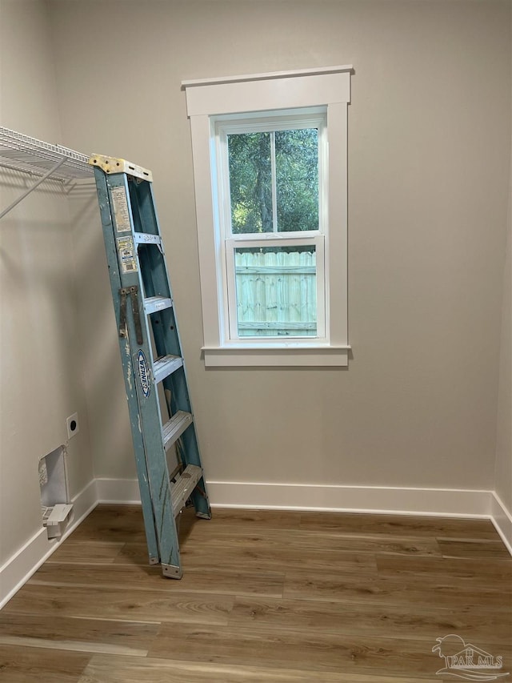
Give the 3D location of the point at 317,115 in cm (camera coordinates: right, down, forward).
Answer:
(30, -111, 231)

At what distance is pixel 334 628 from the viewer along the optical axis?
1745 mm

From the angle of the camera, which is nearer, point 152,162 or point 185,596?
point 185,596

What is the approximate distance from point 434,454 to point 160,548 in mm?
1425

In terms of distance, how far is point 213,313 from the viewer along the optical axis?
244 centimetres

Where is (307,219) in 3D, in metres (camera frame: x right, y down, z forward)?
(0.27, -0.63, 2.43)

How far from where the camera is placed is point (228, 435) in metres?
2.55

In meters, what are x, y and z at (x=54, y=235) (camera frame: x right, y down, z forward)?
(-1.02, -0.53, 2.36)

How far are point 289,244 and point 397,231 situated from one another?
538 millimetres

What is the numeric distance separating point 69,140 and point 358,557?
248cm

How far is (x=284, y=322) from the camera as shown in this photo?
8.29ft

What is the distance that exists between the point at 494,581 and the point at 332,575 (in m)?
0.67

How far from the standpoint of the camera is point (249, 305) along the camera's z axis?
2541mm

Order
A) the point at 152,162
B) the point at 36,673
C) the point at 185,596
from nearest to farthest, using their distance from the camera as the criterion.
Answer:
1. the point at 36,673
2. the point at 185,596
3. the point at 152,162

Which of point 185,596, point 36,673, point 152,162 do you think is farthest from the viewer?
point 152,162

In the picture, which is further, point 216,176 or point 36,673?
point 216,176

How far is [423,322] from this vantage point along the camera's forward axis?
231 centimetres

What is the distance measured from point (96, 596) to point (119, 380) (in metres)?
1.07

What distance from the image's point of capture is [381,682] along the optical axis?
1.53 m

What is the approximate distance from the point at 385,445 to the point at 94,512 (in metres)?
1.65

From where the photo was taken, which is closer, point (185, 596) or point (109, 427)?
point (185, 596)

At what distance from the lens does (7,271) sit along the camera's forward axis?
2008 mm

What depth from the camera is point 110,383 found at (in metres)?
2.61
